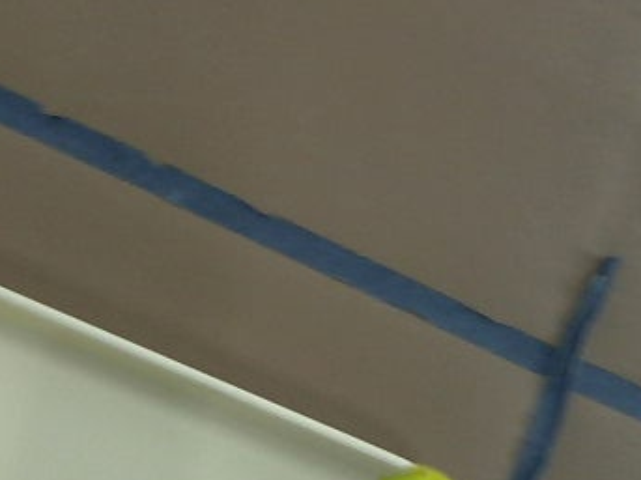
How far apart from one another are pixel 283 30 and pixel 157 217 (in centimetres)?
6.8

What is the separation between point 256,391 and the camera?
0.249 metres

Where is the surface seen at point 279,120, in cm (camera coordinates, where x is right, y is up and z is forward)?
(-1.2, 3.6, 25.9)

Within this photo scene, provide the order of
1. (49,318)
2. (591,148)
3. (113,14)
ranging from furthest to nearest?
(591,148) > (113,14) > (49,318)

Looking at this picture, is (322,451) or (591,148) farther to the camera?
(591,148)

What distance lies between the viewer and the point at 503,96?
0.892 ft

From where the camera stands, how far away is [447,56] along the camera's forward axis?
0.886 feet

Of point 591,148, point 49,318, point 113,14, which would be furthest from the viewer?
point 591,148

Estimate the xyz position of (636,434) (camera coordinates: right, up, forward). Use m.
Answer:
(0.098, -0.060, 0.268)

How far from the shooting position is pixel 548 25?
27.7 centimetres

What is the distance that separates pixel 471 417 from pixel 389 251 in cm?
5.5

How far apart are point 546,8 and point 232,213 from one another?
12.1 cm

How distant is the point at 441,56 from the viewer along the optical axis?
0.885 ft

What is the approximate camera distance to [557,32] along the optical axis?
27.7 cm

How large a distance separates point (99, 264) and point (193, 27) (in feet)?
0.246

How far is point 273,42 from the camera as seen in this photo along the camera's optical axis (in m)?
0.261

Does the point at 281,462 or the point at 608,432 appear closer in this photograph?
the point at 281,462

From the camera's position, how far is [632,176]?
0.908 ft

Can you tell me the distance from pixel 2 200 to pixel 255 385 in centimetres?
8.8

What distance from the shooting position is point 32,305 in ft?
0.764

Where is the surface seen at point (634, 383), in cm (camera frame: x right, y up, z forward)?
(9.8, -4.5, 27.0)

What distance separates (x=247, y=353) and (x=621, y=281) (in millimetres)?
119
